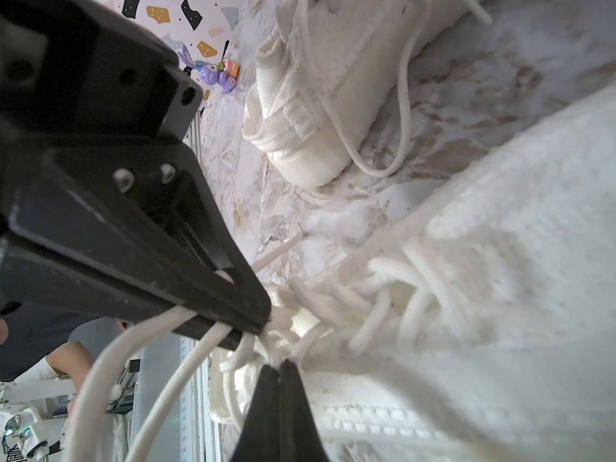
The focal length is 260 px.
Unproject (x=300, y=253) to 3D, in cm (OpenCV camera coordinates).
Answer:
(-0.7, 1.7, 21.3)

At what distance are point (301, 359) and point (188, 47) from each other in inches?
25.21

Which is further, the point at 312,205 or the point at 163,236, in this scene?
the point at 312,205

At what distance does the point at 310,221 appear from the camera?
0.210m

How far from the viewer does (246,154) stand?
0.332 m

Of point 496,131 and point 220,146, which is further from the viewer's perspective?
point 220,146

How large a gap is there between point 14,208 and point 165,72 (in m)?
0.058

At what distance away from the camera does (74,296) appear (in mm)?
65

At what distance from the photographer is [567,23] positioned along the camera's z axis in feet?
0.365

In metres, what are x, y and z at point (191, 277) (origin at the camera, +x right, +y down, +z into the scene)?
(-0.033, 0.012, 0.070)

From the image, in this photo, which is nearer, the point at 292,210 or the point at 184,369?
the point at 184,369

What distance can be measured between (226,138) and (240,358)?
37.8 centimetres

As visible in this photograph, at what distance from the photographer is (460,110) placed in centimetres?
13.6

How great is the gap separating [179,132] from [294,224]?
5.30 inches

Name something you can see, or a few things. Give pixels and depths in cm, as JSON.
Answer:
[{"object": "small purple toy", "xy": [216, 75], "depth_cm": 39.9}]

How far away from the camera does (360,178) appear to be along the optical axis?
17.8 centimetres

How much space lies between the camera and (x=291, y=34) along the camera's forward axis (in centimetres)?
13.9

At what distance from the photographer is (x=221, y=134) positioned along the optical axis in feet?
1.396
